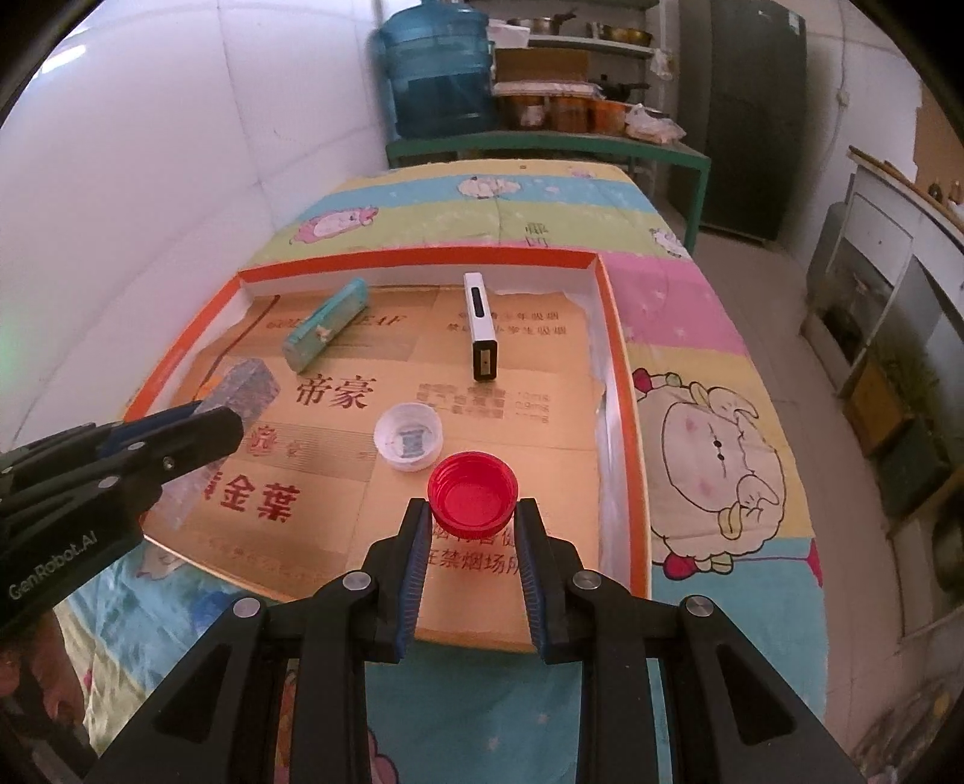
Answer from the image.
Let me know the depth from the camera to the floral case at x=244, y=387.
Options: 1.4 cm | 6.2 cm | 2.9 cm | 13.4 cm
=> 13.4 cm
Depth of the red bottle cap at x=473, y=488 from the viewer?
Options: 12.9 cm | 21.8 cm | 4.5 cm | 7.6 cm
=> 12.9 cm
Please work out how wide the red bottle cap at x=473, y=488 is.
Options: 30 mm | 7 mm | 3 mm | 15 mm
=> 30 mm
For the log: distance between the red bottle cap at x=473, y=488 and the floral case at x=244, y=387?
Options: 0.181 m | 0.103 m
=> 0.103 m
